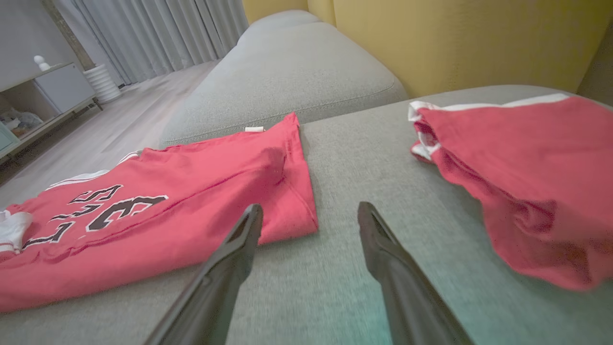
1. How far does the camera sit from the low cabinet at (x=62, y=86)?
The camera sees the low cabinet at (x=62, y=86) at a depth of 1.95m.
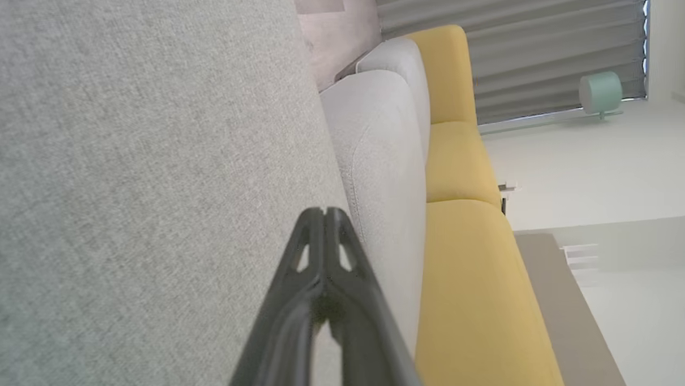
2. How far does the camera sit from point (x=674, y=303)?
The camera sees point (x=674, y=303) at a depth of 1.68m.
